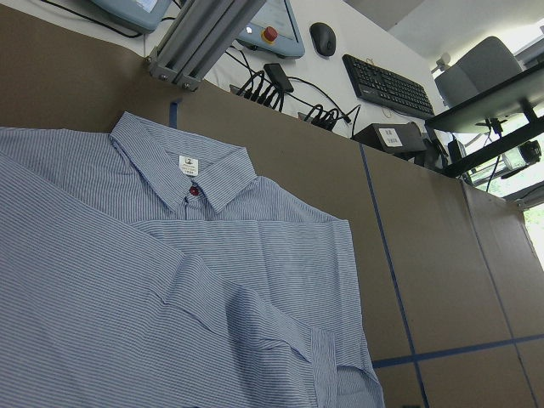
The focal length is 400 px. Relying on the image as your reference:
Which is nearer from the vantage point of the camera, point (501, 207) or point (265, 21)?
point (265, 21)

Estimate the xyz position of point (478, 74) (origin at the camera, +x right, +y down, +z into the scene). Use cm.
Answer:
(121.7, -77.8, 232.4)

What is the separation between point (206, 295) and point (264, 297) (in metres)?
0.083

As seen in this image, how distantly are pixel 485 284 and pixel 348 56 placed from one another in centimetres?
70.6

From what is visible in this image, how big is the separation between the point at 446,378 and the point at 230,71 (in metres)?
0.674

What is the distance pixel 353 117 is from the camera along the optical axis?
1029 millimetres

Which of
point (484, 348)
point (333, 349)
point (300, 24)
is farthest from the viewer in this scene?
point (300, 24)

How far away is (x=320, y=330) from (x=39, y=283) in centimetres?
33.0

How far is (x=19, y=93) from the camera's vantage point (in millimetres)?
389

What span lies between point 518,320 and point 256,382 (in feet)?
2.563

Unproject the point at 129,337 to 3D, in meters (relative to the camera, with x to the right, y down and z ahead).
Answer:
(-0.128, 0.118, 0.355)

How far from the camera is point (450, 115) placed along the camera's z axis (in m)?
0.935

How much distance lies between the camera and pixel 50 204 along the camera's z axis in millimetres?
364

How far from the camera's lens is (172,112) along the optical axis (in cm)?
50.6

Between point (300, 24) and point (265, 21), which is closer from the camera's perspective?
point (265, 21)

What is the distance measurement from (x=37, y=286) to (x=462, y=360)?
689 mm

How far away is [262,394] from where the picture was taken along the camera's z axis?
16.65 inches

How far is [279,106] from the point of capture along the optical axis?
790 mm

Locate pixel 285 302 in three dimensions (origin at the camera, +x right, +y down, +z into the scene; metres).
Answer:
(0.016, 0.121, 0.498)

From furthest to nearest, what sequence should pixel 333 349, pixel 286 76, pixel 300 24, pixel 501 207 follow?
pixel 501 207 > pixel 300 24 > pixel 286 76 > pixel 333 349

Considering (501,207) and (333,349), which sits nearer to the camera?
(333,349)

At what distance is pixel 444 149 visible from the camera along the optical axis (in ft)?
4.045

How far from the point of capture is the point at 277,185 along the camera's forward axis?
22.54 inches
